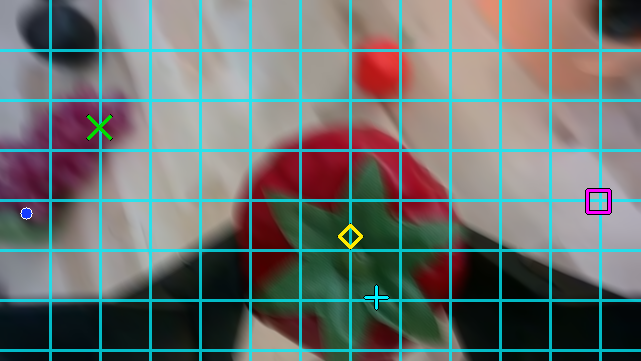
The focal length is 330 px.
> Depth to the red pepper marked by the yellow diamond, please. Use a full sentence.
The red pepper marked by the yellow diamond sits 7.5 cm from the camera.
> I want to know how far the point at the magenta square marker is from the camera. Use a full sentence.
The distance between the lens and the point at the magenta square marker is 18.6 cm.
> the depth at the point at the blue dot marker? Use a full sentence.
Measured from the camera, the point at the blue dot marker is 24.8 cm away.
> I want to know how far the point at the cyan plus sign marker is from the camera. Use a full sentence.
From the look of it, the point at the cyan plus sign marker is 7.4 cm from the camera.
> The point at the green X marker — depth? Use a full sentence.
The camera is separated from the point at the green X marker by 26.8 cm.
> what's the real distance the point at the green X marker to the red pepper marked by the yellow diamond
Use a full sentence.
In the real scene, the point at the green X marker and the red pepper marked by the yellow diamond are separated by 27.6 cm, point to point.
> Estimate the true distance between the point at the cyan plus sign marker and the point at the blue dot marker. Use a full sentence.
The actual distance between the point at the cyan plus sign marker and the point at the blue dot marker is close to 29.5 cm.
